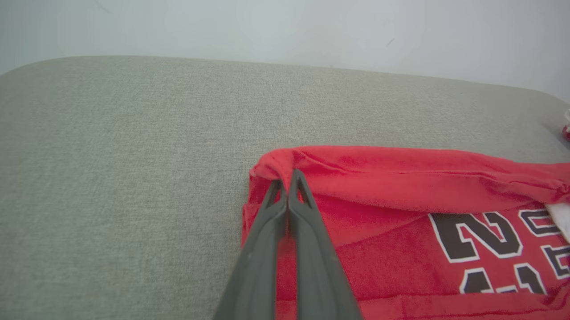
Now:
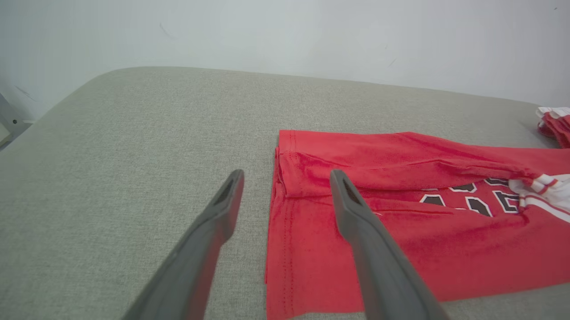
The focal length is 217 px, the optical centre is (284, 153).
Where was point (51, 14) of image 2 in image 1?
out of view
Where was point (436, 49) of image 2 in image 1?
[442, 25]
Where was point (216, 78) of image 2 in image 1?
[163, 74]
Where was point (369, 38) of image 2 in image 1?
[366, 12]
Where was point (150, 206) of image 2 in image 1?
out of view
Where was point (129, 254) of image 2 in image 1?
out of view
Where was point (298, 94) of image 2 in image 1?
[279, 98]
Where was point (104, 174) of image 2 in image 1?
out of view
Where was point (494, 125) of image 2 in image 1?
[520, 132]
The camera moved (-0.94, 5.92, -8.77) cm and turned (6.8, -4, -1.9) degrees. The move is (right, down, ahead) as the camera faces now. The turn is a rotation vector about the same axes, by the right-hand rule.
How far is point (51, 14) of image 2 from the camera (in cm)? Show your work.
Match in image 1: out of view, so can't triangulate
Depth ≈ 45.1 cm
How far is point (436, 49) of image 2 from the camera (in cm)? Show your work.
Match in image 1: (442, 25)
Lens distortion: too large to triangulate
Depth ≈ 55.1 cm
